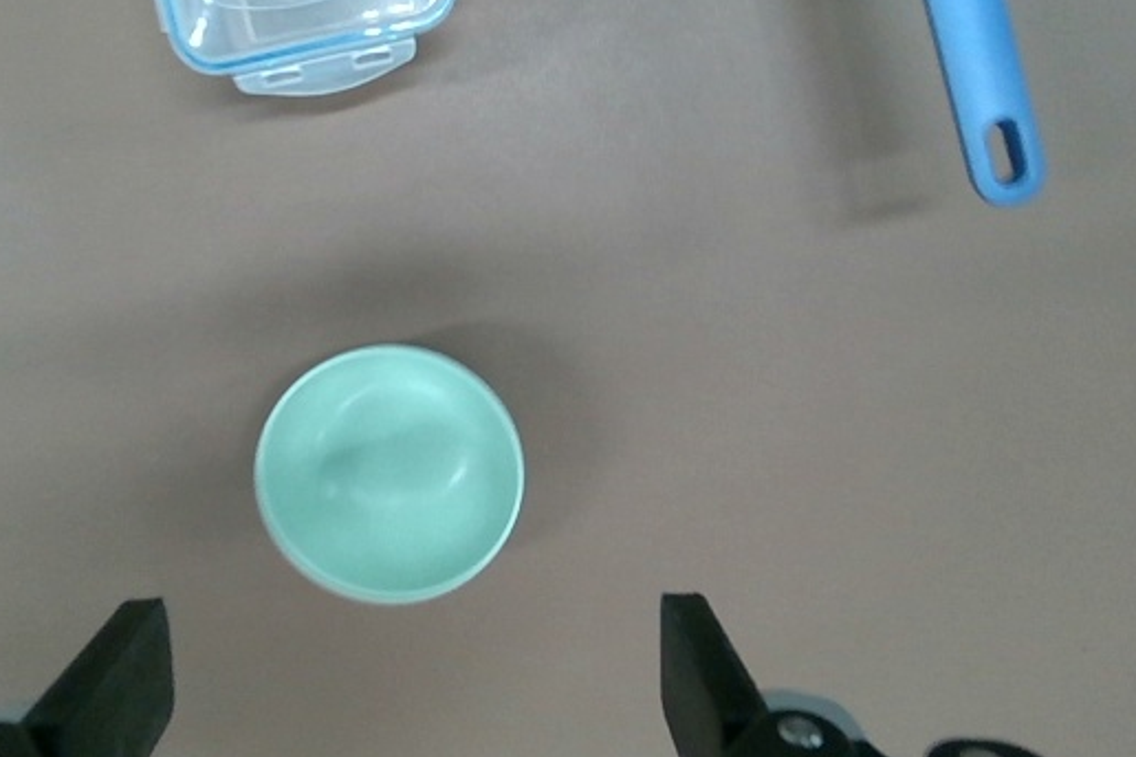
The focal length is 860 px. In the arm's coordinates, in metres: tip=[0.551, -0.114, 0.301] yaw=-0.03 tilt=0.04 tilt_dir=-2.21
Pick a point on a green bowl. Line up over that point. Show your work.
Green bowl: pixel (390, 463)
Where the gripper would land: (460, 328)
Error right in the picture ≈ -0.040 m
Error up in the picture ≈ -0.075 m
Picture right, in the arm's axes = (cos(yaw), sin(yaw)) = (cos(-0.03), sin(-0.03)) = (1.000, -0.030)
Picture up, in the arm's axes = (-sin(yaw), cos(yaw)) = (0.030, 1.000)
Move = error right × picture right + error up × picture up = -0.040 × (1.000, -0.030) + (-0.075) × (0.030, 1.000) = (-0.042, -0.074) m
Target = tip + move = (0.551, -0.114) + (-0.042, -0.074) = (0.509, -0.188) m
Distance to move = √((-0.042)² + (-0.074)²) = 0.085 m
Lined up already (within 0.02 m)? 0.085 ≥ 0.02, so no
